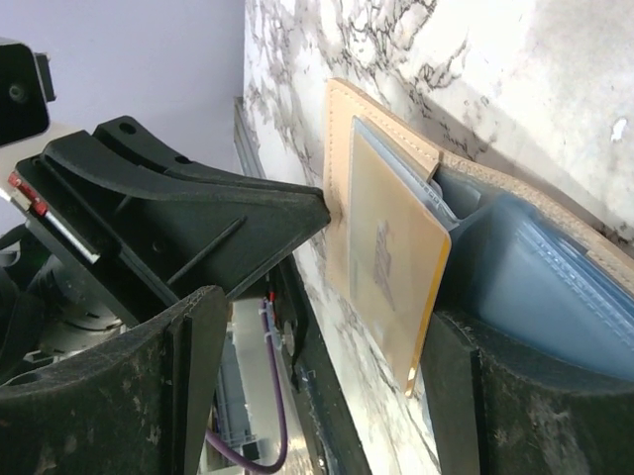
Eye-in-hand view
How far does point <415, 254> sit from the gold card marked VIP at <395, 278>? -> 1.8cm
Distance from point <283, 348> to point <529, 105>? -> 36.7cm
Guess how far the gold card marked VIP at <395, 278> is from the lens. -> 13.4cm
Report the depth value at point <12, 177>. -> 18.2cm
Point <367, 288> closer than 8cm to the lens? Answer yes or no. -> no
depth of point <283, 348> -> 43.3cm
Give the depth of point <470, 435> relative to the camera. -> 8.6cm
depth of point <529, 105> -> 10.7cm
